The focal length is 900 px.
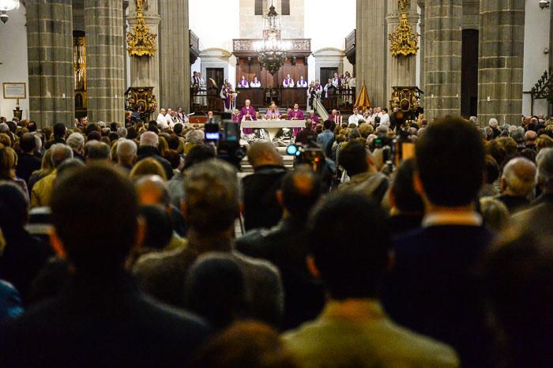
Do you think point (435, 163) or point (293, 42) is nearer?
point (435, 163)

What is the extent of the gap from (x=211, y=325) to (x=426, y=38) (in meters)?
21.6

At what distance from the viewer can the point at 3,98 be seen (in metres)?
33.1

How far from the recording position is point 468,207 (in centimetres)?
330

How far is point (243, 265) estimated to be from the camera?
11.7ft

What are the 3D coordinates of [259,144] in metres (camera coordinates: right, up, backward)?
(-0.13, 0.31, -7.09)

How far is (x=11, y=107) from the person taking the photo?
3312 centimetres

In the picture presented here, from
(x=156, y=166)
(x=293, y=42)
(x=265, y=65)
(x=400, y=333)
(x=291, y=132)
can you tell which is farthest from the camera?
(x=293, y=42)

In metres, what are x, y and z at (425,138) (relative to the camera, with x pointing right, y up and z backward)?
(0.58, 0.18, -3.49)

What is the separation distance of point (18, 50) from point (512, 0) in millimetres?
20927

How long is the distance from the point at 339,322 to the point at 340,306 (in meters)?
0.07

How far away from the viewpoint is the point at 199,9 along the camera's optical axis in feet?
167

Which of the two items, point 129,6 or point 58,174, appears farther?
point 129,6

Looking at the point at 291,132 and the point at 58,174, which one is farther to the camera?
the point at 291,132

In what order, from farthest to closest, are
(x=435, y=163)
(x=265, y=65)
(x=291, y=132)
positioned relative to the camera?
1. (x=265, y=65)
2. (x=291, y=132)
3. (x=435, y=163)

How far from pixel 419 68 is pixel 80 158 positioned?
84.2 feet

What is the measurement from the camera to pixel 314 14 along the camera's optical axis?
5119cm

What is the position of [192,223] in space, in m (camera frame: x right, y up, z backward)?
(-0.34, -0.16, -3.58)

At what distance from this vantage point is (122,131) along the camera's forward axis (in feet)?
50.5

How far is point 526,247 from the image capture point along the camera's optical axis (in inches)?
84.9

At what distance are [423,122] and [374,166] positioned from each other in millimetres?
13650

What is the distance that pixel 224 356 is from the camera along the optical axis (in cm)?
184

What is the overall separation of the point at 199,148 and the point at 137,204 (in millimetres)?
4984
